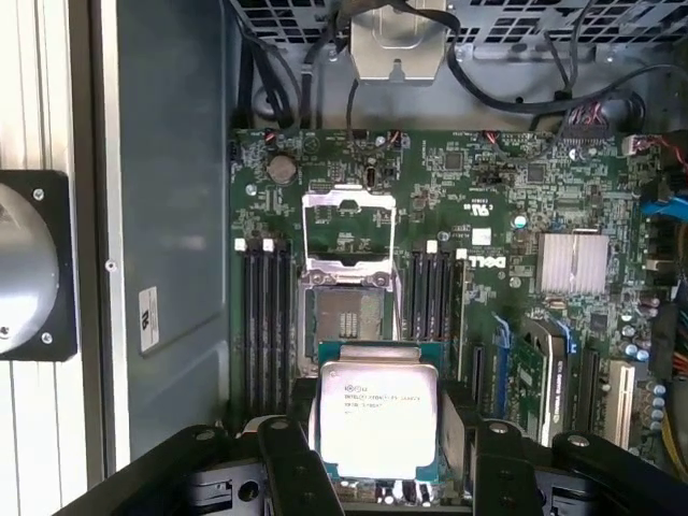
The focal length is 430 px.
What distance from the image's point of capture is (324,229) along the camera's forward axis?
1.027 feet

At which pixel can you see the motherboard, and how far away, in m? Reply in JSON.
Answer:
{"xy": [484, 183], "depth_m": 0.299}

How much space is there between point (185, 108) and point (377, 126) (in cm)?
14.1

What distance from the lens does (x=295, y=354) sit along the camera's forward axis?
32.2 centimetres

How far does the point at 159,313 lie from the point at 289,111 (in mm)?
180

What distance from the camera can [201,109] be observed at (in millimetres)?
262

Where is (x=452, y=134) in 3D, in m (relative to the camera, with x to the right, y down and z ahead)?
(0.076, -0.091, 0.301)

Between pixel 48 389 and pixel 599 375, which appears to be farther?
pixel 48 389

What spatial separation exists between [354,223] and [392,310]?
0.070 m

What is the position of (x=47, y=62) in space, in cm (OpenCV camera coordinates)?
(-23.9, -16.1, 33.8)

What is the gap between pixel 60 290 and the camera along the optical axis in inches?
13.74

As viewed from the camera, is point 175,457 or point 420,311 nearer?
point 175,457

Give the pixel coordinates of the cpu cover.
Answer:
(344,200)

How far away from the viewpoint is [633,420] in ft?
1.018

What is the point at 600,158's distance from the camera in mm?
296

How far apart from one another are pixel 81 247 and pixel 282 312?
0.166m

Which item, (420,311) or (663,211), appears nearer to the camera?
(663,211)

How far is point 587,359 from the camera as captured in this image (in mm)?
301

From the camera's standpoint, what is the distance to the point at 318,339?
317mm
